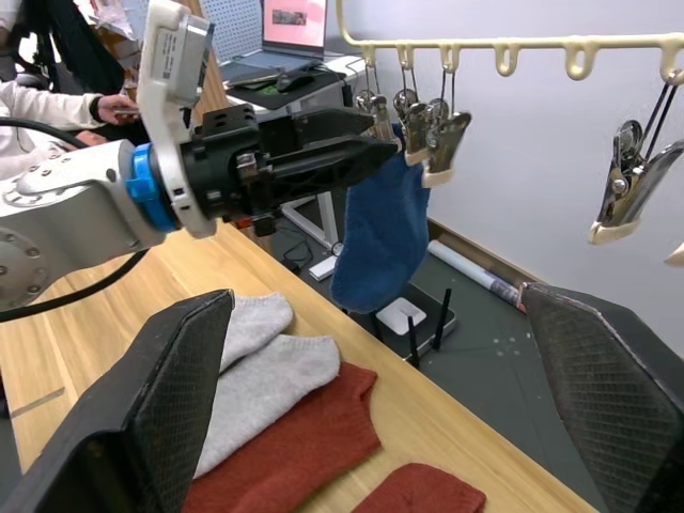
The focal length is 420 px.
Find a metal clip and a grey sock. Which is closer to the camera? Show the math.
Metal clip: pixel (438, 171), depth ≈ 25.6 cm
Grey sock: pixel (260, 389), depth ≈ 35.6 cm
Comparison: 25.6 < 35.6
Answer: metal clip
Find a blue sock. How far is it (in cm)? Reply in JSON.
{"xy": [386, 218], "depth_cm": 34.4}
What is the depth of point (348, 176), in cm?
23.4
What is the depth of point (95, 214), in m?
0.217
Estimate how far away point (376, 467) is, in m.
0.310
